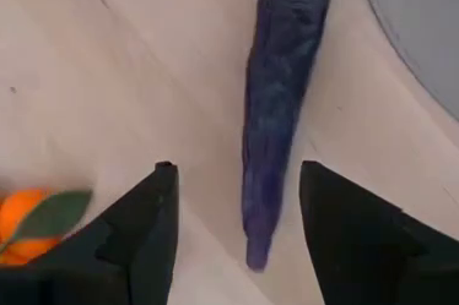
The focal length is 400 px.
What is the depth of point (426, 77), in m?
0.203
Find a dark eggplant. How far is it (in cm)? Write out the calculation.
Position in the image: (279, 87)
Edges: (244, 103), (299, 115)
Span in pixels = sqrt((299 - 244)^2 + (115 - 103)^2) = 56 px
Actual span: about 2.8 cm
Distance = focal length * actual span / span in pixels = 400 * 2.8 / 56 = 20.0 cm
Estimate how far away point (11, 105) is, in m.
0.265
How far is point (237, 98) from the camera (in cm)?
22.9
